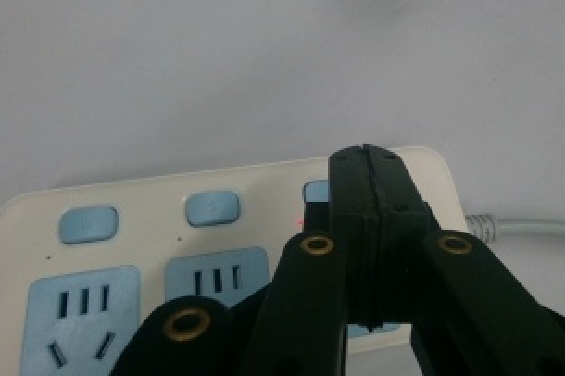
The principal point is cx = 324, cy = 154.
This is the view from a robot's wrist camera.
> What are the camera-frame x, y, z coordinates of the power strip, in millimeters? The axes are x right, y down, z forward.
(-74, 32, 135)
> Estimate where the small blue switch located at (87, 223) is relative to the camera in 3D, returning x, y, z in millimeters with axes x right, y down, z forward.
(-81, 24, 137)
